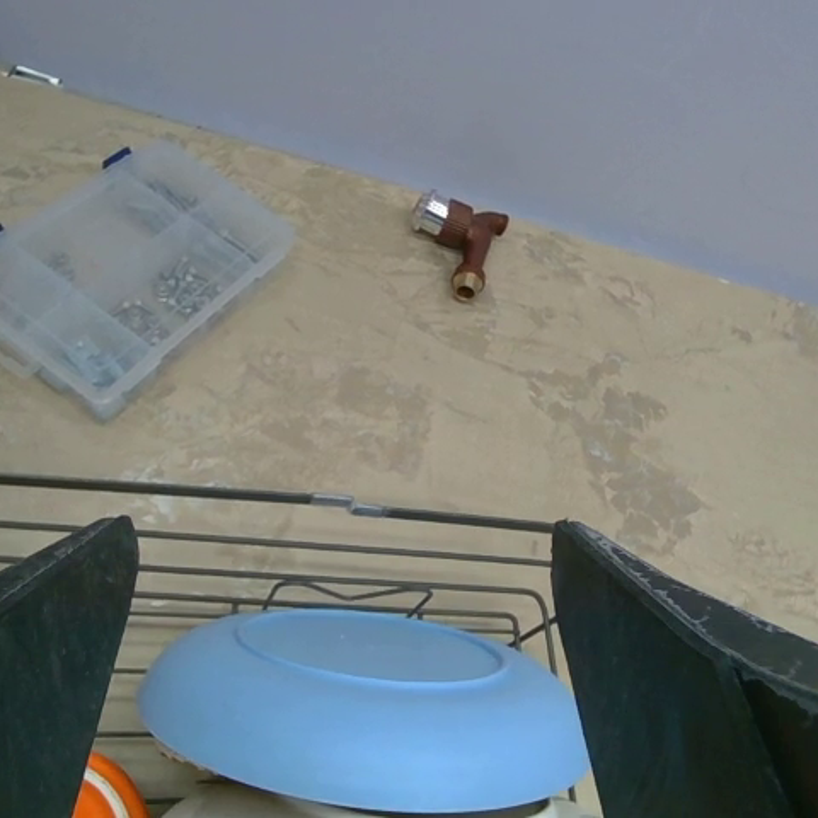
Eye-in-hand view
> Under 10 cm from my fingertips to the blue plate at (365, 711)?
no
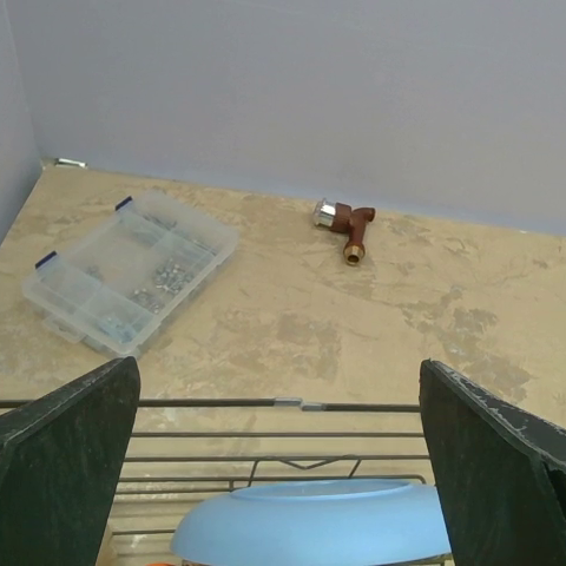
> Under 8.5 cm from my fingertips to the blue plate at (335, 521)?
no
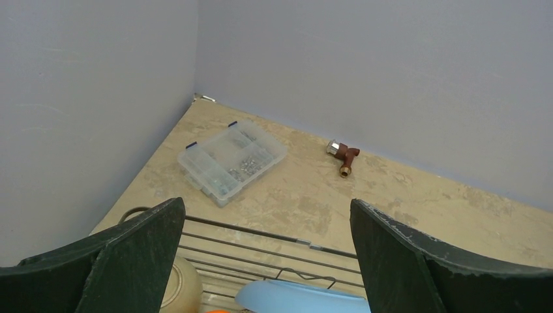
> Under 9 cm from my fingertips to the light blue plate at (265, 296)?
no
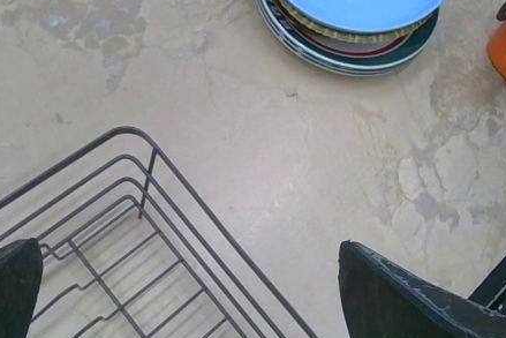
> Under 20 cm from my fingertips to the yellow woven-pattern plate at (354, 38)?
no
